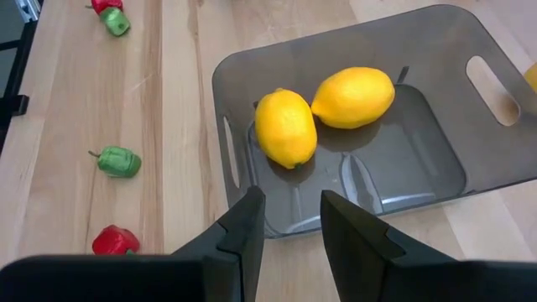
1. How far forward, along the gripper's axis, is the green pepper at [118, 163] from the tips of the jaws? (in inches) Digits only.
5.4
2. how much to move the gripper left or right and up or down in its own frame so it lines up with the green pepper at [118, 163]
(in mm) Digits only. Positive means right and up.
(-153, -43)
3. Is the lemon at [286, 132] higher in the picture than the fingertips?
yes
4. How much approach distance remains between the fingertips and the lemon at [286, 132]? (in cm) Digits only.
10.5
